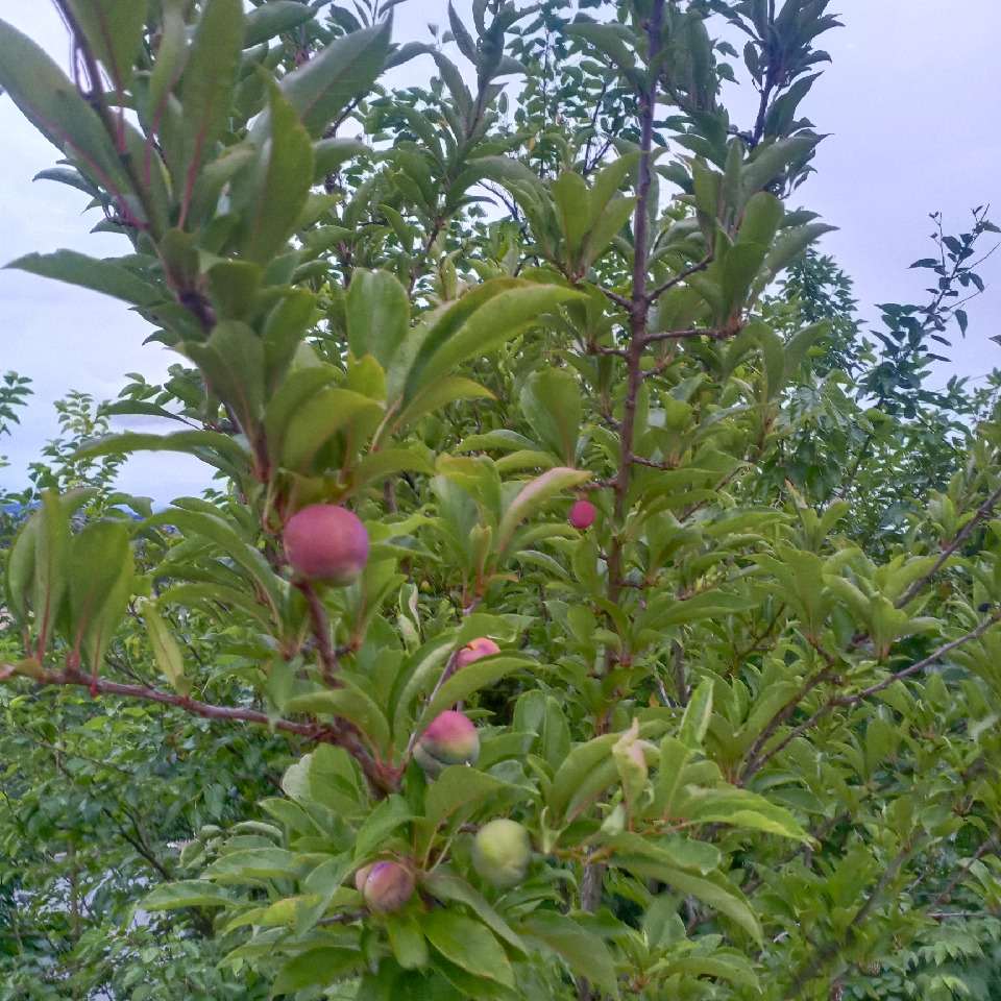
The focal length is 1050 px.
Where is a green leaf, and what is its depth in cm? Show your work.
Pixel: (273, 185)
Opposite edges: (257, 260), (307, 64)
Size in the image = sqrt((307 - 257)^2 + (260 - 64)^2) = 202 px
Actual size ≈ 8.4 cm
Distance = focal length * actual size / size in the image = 1050 * 8.4 / 202 = 43.7 cm
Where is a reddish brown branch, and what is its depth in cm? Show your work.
Pixel: (212, 711)
Opposite edges: (37, 667), (396, 771)
Size in the image = sqrt((396 - 37)^2 + (771 - 667)^2) = 374 px
Actual size ≈ 18.0 cm
Distance = focal length * actual size / size in the image = 1050 * 18.0 / 374 = 50.5 cm
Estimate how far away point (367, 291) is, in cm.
49.3
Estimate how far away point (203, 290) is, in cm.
43.6
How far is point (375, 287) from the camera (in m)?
0.49
